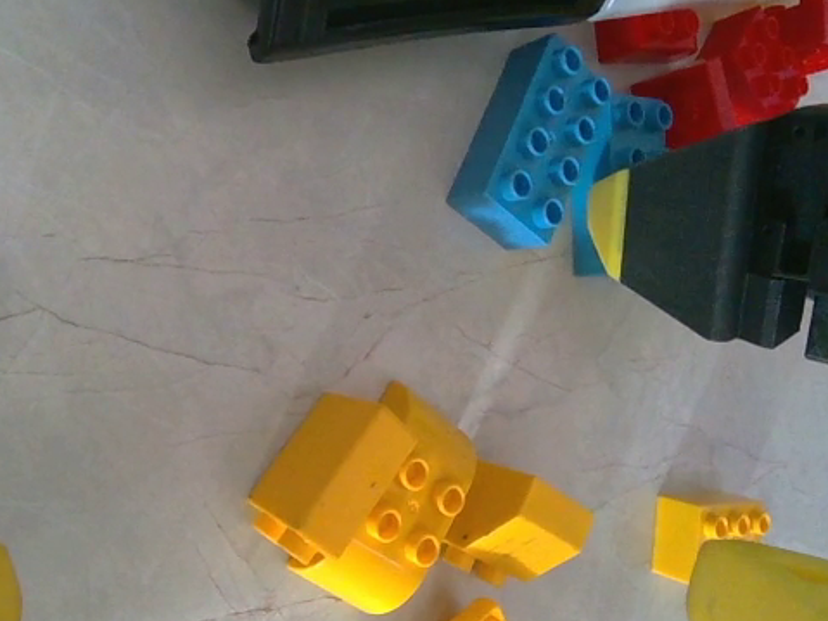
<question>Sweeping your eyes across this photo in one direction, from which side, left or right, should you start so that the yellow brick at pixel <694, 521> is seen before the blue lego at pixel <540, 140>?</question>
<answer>Right</answer>
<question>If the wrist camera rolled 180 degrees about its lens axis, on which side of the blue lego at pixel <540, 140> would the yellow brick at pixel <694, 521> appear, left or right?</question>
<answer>Left</answer>
